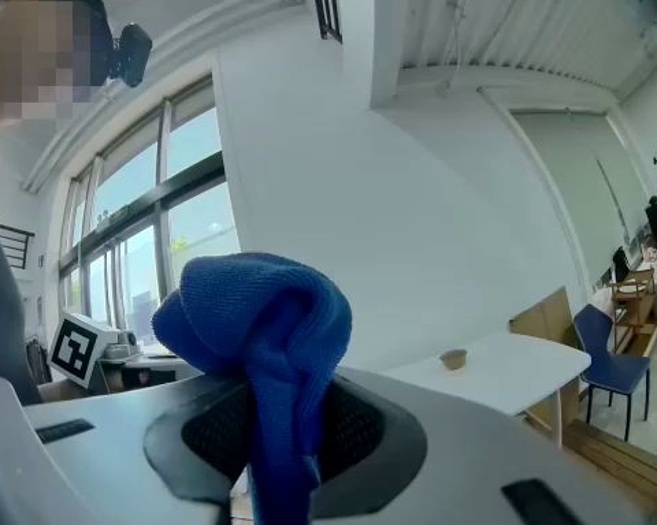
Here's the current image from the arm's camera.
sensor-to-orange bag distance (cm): Orange bag not found
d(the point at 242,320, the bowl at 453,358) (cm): 96
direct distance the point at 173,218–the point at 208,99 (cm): 162
